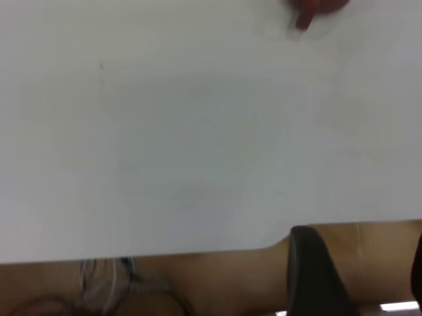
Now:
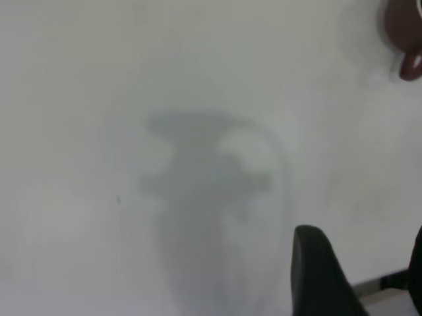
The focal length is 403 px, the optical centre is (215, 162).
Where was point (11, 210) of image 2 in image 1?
out of view
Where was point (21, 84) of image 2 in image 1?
out of view
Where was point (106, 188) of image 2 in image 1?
[97, 51]
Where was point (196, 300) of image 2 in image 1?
[150, 195]
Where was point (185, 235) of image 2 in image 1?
[162, 121]
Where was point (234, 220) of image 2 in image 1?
[219, 120]
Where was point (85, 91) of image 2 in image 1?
out of view
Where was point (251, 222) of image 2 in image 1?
[236, 127]
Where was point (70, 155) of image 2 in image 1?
[73, 10]
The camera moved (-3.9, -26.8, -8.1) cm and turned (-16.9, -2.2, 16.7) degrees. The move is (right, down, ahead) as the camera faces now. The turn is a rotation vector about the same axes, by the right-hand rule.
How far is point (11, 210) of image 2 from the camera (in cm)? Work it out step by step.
Same point in image 1: out of view, so can't triangulate
Depth ~ 54.4 cm
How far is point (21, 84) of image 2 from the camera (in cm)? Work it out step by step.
Same point in image 1: out of view, so can't triangulate
Depth ~ 52.6 cm
